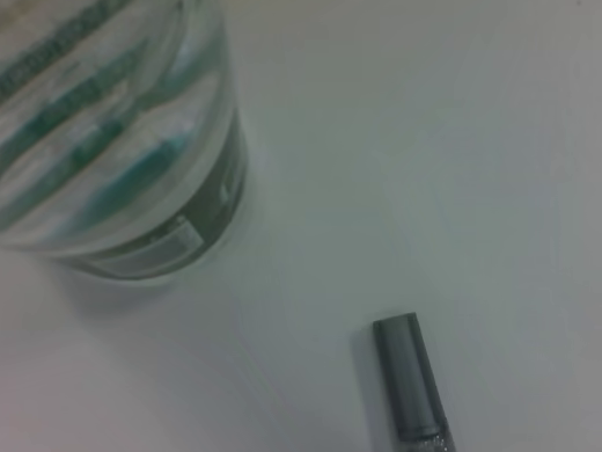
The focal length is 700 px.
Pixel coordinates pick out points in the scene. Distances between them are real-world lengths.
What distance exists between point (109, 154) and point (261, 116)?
0.115 meters

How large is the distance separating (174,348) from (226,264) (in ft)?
0.092

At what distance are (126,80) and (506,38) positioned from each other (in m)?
0.154

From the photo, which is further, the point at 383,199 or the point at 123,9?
the point at 383,199

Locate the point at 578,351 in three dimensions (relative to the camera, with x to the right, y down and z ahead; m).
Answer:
(0.080, 0.036, 0.204)

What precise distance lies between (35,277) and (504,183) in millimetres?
140

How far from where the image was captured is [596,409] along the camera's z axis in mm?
201

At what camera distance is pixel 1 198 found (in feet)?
0.320

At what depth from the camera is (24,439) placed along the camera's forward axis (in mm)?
197

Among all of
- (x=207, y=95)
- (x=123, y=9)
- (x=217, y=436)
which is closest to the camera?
(x=123, y=9)

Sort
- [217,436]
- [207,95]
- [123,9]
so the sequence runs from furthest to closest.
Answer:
[217,436]
[207,95]
[123,9]

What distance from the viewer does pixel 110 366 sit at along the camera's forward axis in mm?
200

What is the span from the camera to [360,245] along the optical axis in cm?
20.7

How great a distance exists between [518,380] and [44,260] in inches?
5.52

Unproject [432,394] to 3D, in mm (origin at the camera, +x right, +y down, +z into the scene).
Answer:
(36, 47, 195)

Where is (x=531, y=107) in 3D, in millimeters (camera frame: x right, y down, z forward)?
(70, -36, 215)

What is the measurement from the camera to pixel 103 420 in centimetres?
19.8

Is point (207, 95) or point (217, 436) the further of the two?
point (217, 436)

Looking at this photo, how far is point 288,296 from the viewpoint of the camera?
204 mm

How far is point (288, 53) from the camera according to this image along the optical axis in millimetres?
216

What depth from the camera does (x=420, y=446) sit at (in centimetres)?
19.2

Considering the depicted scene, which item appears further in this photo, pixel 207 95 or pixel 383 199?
pixel 383 199
